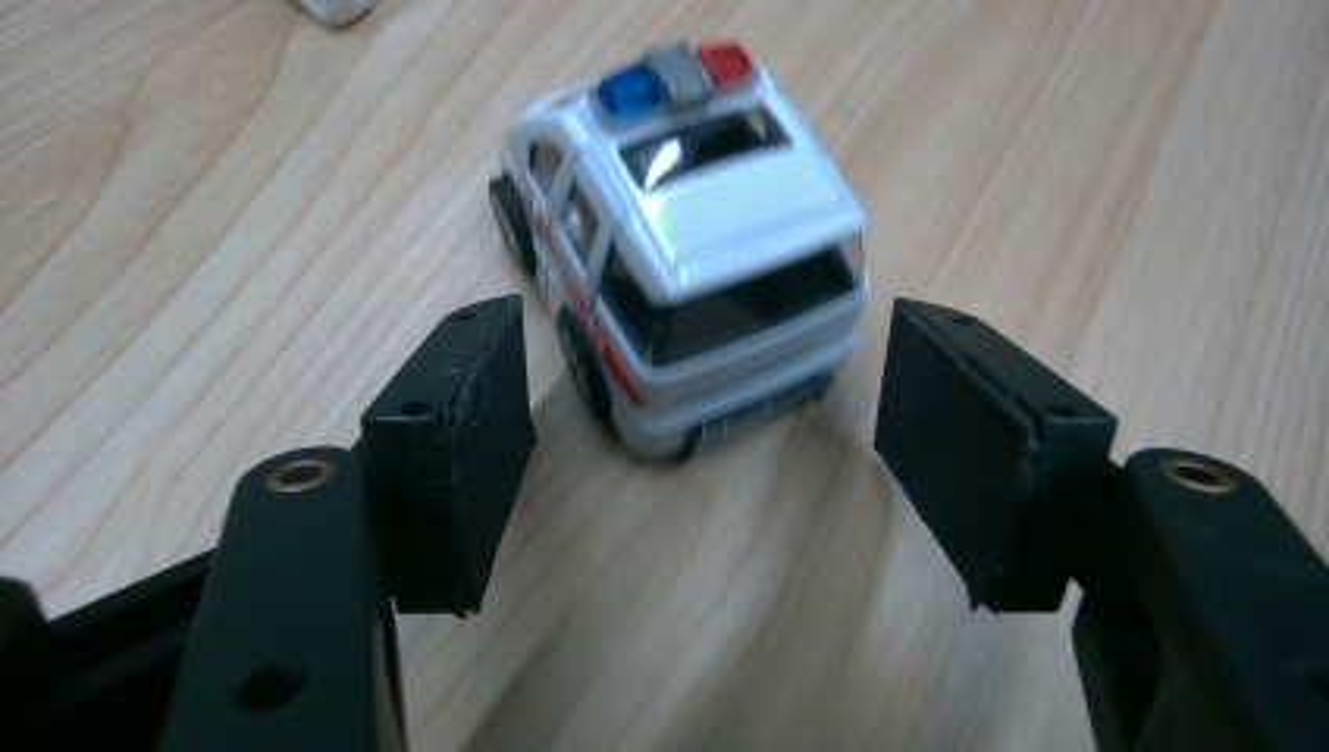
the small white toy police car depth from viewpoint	8.5 cm.
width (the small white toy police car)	4.7 cm.
